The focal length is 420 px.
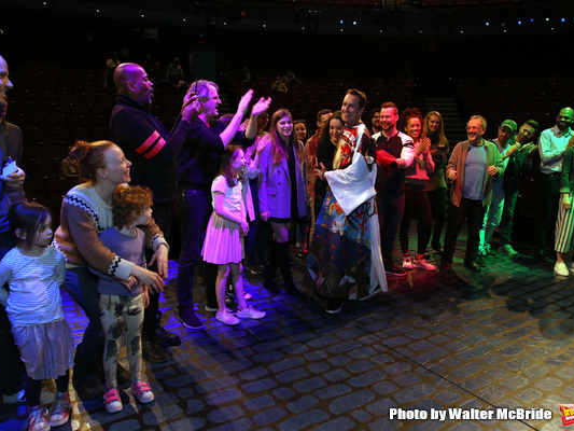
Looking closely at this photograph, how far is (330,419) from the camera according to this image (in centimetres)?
219

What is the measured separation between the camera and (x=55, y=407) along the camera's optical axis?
2.16 meters

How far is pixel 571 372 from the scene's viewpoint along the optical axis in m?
2.68

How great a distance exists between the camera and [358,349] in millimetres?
2941

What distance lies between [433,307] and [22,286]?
3.09m

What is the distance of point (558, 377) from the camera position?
262 cm

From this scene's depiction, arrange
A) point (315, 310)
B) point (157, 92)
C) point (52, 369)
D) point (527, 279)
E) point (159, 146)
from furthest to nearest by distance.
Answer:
point (157, 92) → point (527, 279) → point (315, 310) → point (159, 146) → point (52, 369)

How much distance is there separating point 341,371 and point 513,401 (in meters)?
0.98

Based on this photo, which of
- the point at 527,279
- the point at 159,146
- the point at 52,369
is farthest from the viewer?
the point at 527,279

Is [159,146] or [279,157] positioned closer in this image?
[159,146]

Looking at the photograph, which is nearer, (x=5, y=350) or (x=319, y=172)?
(x=5, y=350)

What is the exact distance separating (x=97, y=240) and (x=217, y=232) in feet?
3.90

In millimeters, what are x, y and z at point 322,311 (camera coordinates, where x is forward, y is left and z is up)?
(3597, -306, -828)

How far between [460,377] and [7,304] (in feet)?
8.45

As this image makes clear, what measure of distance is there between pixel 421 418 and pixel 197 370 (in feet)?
4.45

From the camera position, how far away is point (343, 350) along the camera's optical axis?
2924 millimetres

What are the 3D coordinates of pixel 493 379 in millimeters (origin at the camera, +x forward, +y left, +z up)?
(2581, -1278, -1015)

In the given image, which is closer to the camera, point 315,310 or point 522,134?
point 315,310

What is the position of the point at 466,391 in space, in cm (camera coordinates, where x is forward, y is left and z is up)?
(245, -106, -103)

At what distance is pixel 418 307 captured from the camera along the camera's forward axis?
3685 millimetres

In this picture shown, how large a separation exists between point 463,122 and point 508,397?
12.4 metres

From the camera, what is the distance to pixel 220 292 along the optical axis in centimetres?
330

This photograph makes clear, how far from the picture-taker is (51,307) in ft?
6.85
